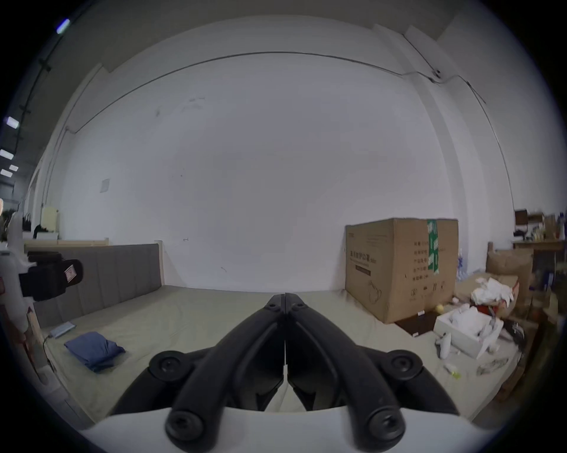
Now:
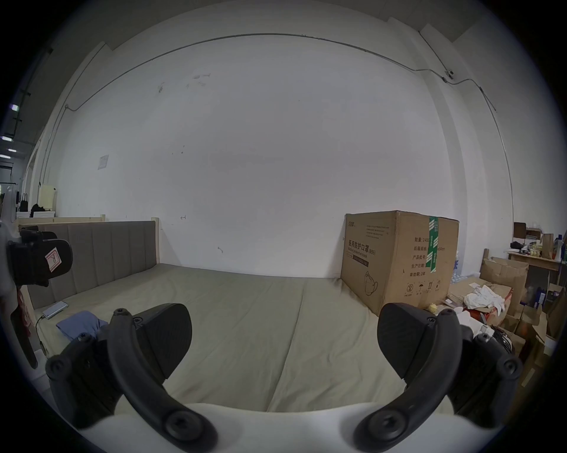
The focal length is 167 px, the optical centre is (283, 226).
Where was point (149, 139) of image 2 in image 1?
[148, 163]
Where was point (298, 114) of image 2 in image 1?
[290, 131]
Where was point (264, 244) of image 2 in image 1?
[266, 262]
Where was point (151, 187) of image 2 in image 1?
[153, 210]
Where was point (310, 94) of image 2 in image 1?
[301, 110]
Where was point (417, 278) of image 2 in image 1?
[420, 282]
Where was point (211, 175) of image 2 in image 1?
[210, 196]
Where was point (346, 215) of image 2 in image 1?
[346, 226]
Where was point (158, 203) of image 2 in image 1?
[160, 226]
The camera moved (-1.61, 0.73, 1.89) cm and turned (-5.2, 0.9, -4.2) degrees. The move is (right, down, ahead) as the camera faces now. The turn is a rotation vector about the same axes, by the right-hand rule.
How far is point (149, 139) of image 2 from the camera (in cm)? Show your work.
Match in image 1: (148, 163)
Lens distortion: too large to triangulate
Estimated depth ≈ 112.1 cm
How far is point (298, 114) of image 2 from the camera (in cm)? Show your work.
Match in image 1: (290, 131)
Lens distortion: too large to triangulate
Estimated depth ≈ 115.2 cm
